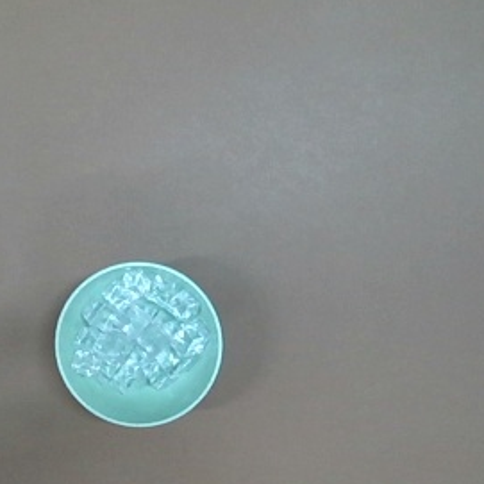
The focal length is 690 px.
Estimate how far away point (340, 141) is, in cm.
58.1
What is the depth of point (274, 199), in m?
0.589
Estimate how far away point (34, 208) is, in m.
0.595
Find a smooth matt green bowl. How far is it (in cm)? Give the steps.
Position in the image: (141, 408)
Edges: (56, 344), (222, 344)
Apparent size = 222 − 56 = 166 px
True size ≈ 13.4 cm
Depth = focal length × true size / apparent size = 690 × 13.4 / 166 = 55.7 cm
